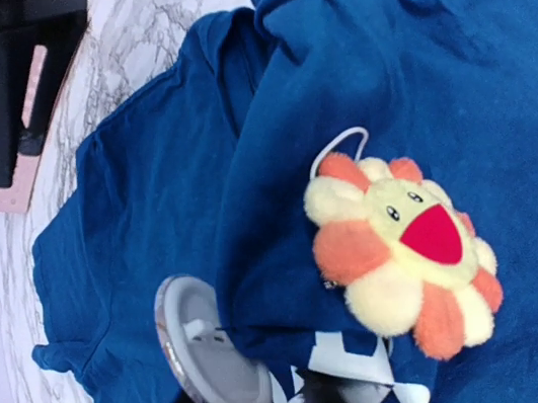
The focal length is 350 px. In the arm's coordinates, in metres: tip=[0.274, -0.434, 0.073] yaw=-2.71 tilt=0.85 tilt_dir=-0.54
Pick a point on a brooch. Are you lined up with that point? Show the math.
Brooch: pixel (399, 254)
Spot straight below the gripper: (323, 349)
Gap right in the image ≈ 0.041 m
Gap up in the image ≈ 0.034 m
Image right, in the arm's axes = (cos(yaw), sin(yaw)) = (cos(-2.71), sin(-2.71)) = (-0.908, -0.418)
Image up, in the arm's axes = (-sin(yaw), cos(yaw)) = (0.418, -0.908)
Move = gap right * image right + gap up * image up = 0.041 * (-0.908, -0.418) + 0.034 * (0.418, -0.908) = (-0.023, -0.048) m
Goal = tip + move = (0.274, -0.434) + (-0.023, -0.048) = (0.251, -0.482) m
Length of the move = sqrt((-0.023)^2 + (-0.048)^2) = 0.053 m
Lined up (within 0.02 m)? 0.053 >= 0.02, so no
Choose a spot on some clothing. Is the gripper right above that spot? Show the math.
Clothing: pixel (445, 62)
Spot straight below the gripper: (323, 349)
Gap right in the image ≈ 0.063 m
Gap up in the image ≈ 0.110 m
Image right, in the arm's axes = (cos(yaw), sin(yaw)) = (cos(-2.71), sin(-2.71)) = (-0.908, -0.418)
Image up, in the arm's axes = (-sin(yaw), cos(yaw)) = (0.418, -0.908)
Move = gap right * image right + gap up * image up = 0.063 * (-0.908, -0.418) + 0.110 * (0.418, -0.908) = (-0.011, -0.126) m
Goal = tip + move = (0.274, -0.434) + (-0.011, -0.126) = (0.263, -0.560) m
Length of the move = sqrt((-0.011)^2 + (-0.126)^2) = 0.126 m
Lined up (within 0.02 m)? 0.126 >= 0.02, so no
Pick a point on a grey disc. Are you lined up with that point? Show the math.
Grey disc: pixel (211, 350)
Spot straight below the gripper: (323, 349)
Gap right in the image ≈ 0.001 m
Gap up in the image ≈ 0.012 m
Image right, in the arm's axes = (cos(yaw), sin(yaw)) = (cos(-2.71), sin(-2.71)) = (-0.908, -0.418)
Image up, in the arm's axes = (-sin(yaw), cos(yaw)) = (0.418, -0.908)
Move = gap right * image right + gap up * image up = 0.001 * (-0.908, -0.418) + 0.012 * (0.418, -0.908) = (0.004, -0.011) m
Goal = tip + move = (0.274, -0.434) + (0.004, -0.011) = (0.278, -0.445) m
Length of the move = sqrt(0.004^2 + (-0.011)^2) = 0.012 m
Lined up (within 0.02 m)? 0.012 < 0.02, so yes
